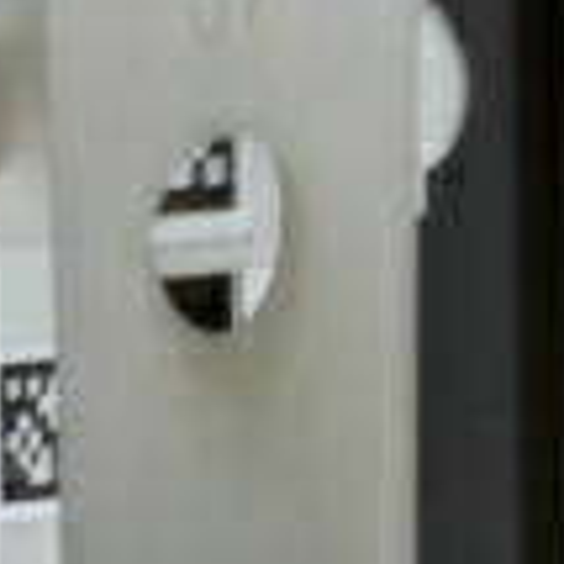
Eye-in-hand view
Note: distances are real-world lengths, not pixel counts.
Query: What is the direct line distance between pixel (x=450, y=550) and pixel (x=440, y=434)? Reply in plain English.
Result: About 20 millimetres, straight-line.
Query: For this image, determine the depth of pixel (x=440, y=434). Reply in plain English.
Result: The depth is 249 millimetres.
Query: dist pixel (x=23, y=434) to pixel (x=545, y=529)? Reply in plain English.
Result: About 151 millimetres apart.
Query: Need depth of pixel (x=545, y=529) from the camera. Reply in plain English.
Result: Close to 256 millimetres.
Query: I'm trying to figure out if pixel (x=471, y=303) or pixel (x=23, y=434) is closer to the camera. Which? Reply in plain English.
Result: Closer: pixel (x=23, y=434)
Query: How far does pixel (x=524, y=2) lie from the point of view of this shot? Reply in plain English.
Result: 242 millimetres, roughly.
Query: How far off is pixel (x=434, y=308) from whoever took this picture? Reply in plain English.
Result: Maybe 245 millimetres.
